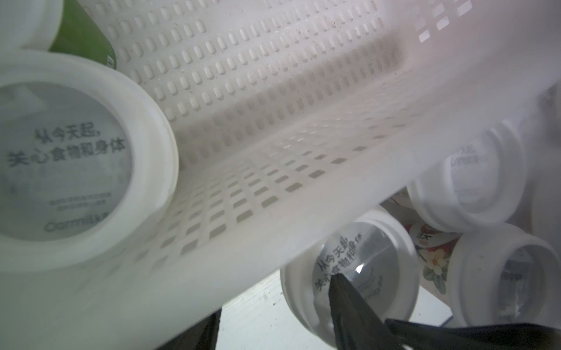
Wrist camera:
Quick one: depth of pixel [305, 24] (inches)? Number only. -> 6.6
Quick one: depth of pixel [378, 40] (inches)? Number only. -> 7.1
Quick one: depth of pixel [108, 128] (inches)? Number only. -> 2.8
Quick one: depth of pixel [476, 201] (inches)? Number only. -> 4.7
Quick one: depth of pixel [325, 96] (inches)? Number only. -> 6.7
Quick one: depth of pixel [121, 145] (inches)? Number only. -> 2.8
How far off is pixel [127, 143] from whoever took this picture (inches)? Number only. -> 2.8
